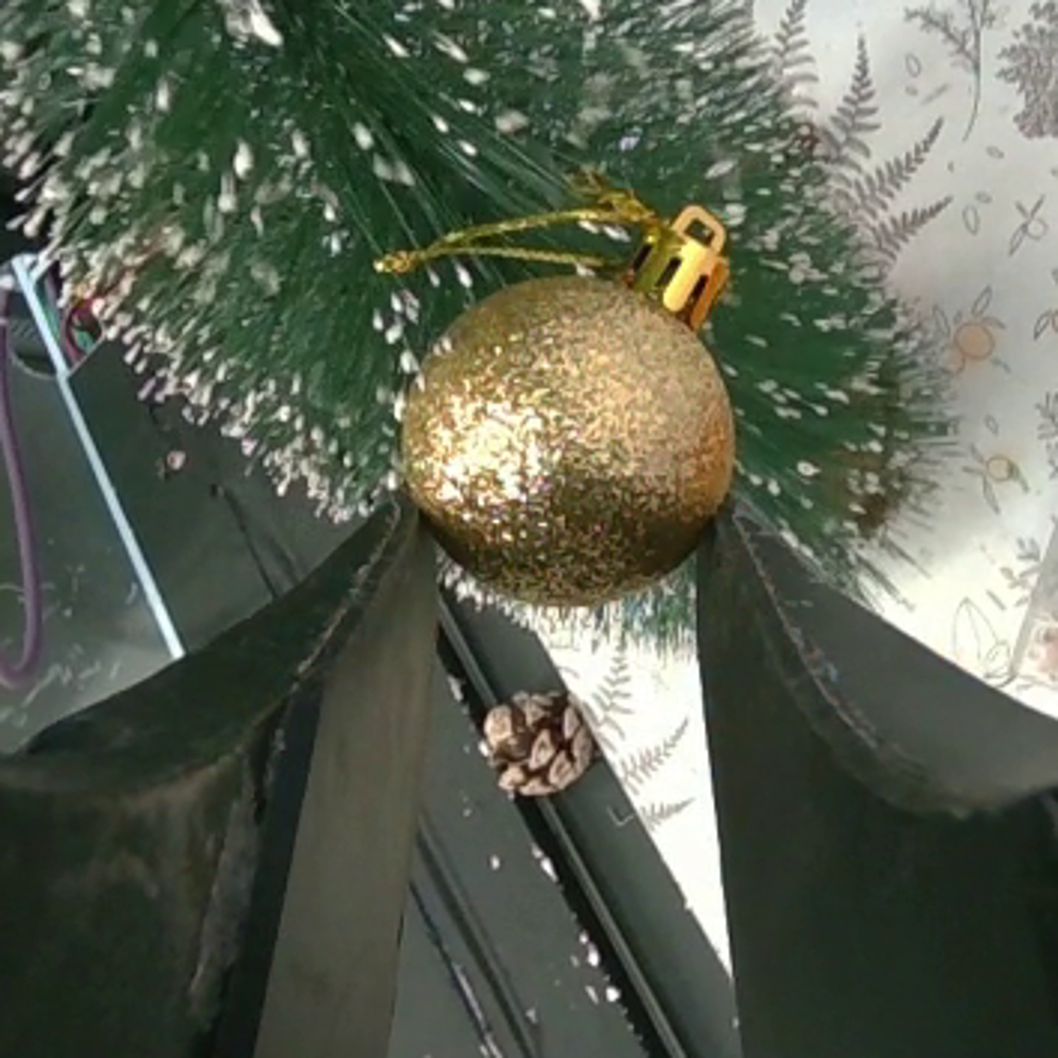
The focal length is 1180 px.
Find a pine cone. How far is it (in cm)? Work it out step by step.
Pixel: (539, 742)
Edge pixels: (494, 767), (583, 718)
Apparent span = sqrt((583 - 494)^2 + (767 - 718)^2) = 102 px
True span ≈ 3.9 cm
Distance = focal length * true span / apparent span = 1180 * 3.9 / 102 = 45.1 cm
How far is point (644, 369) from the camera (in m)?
0.125
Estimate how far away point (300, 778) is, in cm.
7.1
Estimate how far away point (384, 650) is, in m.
0.102
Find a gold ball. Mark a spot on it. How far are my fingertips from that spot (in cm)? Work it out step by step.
Where the fingertips would meet: pixel (559, 521), depth ≈ 14.9 cm
Gold ball: pixel (566, 416), depth ≈ 11.9 cm
Forward = object depth - fingertip depth = 11.9 - 14.9 = -3.0 cm
Right of the fingertips ≈ 0.1 cm
Down from the fingertips ≈ -1.4 cm
Distance = sqrt(forward^2 + right^2 + down^2) = sqrt((-3.0)^2 + 0.1^2 + (-1.4)^2) = 3.3 cm
